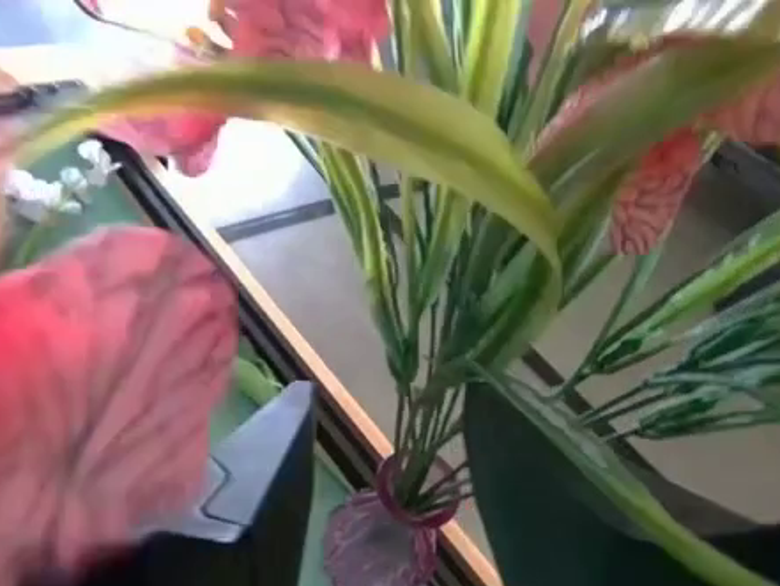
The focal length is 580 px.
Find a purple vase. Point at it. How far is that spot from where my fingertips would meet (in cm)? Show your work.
Where the fingertips would meet: pixel (404, 410), depth ≈ 10.9 cm
Purple vase: pixel (381, 540), depth ≈ 27.1 cm
Forward = object depth - fingertip depth = 27.1 - 10.9 = 16.2 cm
Right of the fingertips ≈ 0.5 cm
Down from the fingertips ≈ 9.0 cm
Total distance = sqrt(forward^2 + right^2 + down^2) = sqrt(16.2^2 + 0.5^2 + 9.0^2) = 18.5 cm
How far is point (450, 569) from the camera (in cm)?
33.9
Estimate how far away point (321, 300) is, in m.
1.676
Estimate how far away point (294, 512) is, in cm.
8.1
